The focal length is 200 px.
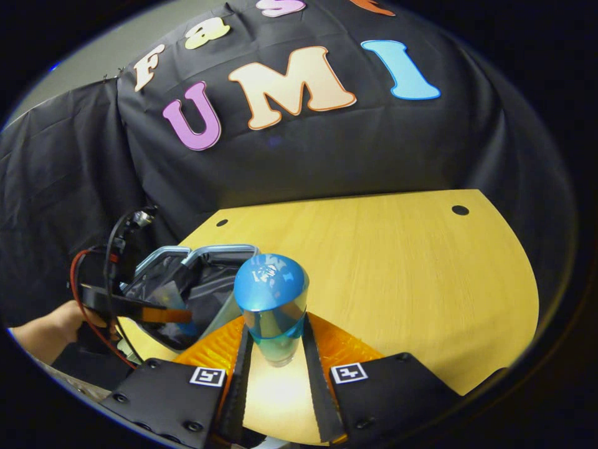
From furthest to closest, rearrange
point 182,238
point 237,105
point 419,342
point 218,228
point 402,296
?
point 182,238
point 218,228
point 237,105
point 402,296
point 419,342

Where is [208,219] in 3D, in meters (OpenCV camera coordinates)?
(-0.429, -0.028, 0.881)

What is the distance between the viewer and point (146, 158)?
811mm

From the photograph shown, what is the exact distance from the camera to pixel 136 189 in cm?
86.1

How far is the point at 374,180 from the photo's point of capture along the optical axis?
0.649m

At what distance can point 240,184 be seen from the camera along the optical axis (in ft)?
2.594

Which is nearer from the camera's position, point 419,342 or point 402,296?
point 419,342

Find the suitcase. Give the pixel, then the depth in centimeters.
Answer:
[200,254], 51.5 centimeters

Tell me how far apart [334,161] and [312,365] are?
0.665 metres

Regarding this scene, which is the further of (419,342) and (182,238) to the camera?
(182,238)

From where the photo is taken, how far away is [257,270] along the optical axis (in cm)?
9.2

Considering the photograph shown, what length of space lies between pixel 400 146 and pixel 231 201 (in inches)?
28.64

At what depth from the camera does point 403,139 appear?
20.92 inches

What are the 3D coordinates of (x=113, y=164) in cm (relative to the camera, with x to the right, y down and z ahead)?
(-100.0, -39.7, 68.7)

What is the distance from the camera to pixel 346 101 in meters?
0.509

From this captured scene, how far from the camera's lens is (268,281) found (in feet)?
0.286

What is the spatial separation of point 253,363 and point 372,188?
0.673 meters

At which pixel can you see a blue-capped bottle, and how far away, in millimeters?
(271,296), 83 millimeters

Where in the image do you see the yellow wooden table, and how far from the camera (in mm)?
(406, 268), 387 mm

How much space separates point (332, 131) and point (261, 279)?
0.634 metres
